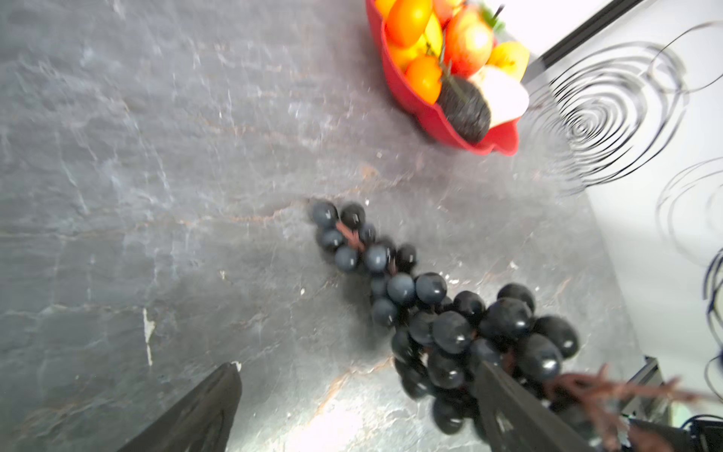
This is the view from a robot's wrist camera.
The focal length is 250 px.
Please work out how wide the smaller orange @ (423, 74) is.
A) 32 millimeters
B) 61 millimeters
A
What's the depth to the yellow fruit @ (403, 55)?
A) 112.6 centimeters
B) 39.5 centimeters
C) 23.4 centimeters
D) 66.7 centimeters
C
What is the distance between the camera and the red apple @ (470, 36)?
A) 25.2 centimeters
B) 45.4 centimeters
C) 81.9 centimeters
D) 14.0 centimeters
A
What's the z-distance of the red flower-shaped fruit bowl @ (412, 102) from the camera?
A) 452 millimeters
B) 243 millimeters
B
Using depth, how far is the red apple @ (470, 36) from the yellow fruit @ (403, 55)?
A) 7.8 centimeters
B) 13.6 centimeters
A
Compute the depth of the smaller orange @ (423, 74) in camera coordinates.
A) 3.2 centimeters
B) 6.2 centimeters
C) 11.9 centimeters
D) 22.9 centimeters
D
